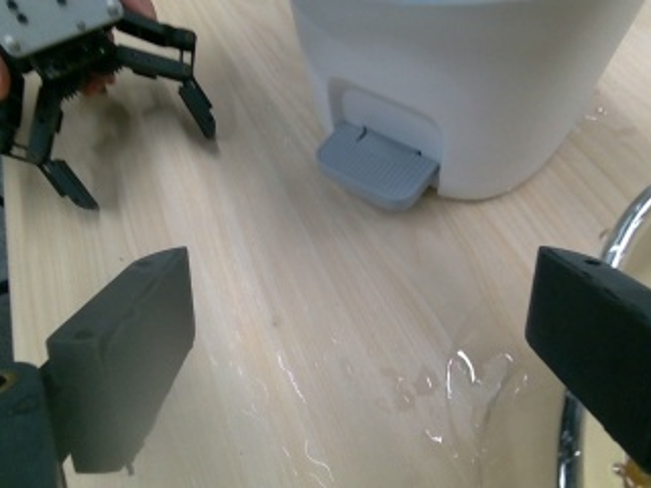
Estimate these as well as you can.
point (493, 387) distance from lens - 22.0 centimeters
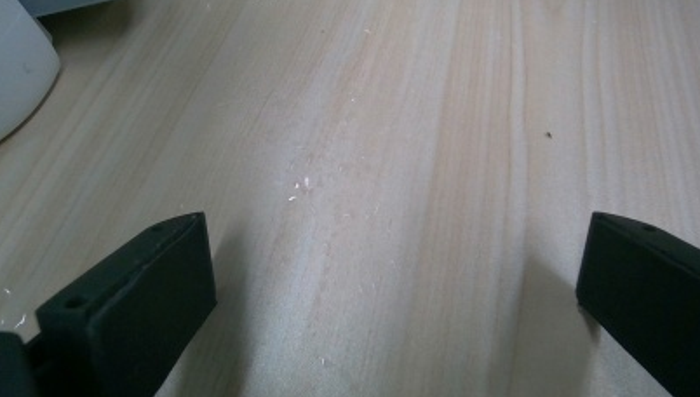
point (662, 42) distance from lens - 13.8 centimeters
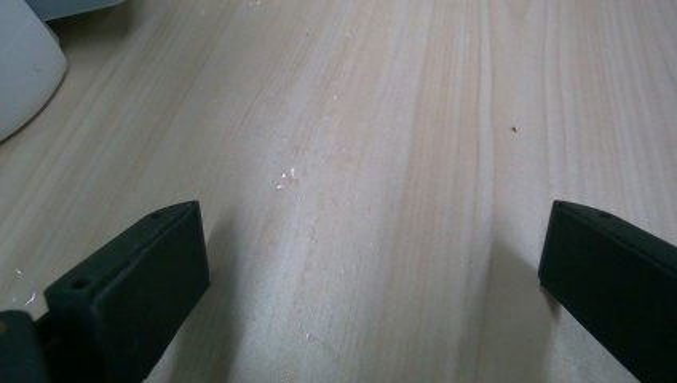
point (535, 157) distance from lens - 11.6 centimeters
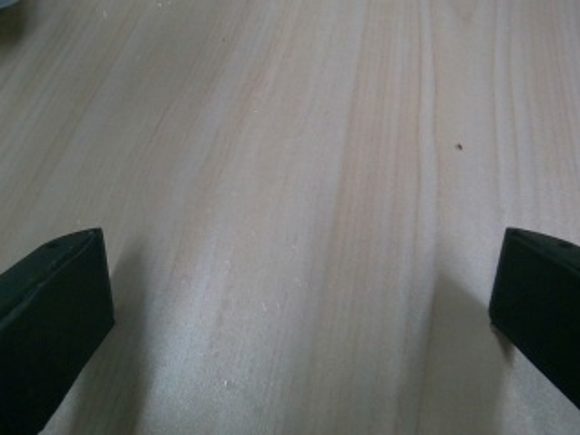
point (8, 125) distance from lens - 11.7 centimeters
